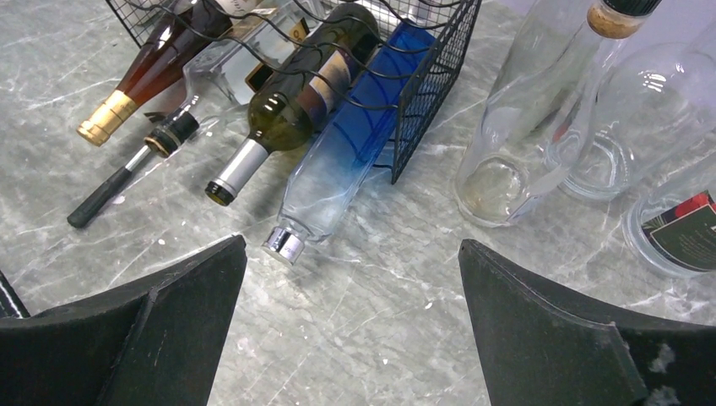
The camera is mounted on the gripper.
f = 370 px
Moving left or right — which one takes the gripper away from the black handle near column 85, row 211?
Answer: Right
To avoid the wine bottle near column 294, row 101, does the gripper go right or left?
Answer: Right
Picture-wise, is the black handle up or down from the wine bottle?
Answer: Down
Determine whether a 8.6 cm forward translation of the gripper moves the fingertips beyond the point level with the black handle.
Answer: No
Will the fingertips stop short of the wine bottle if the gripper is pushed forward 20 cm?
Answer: Yes
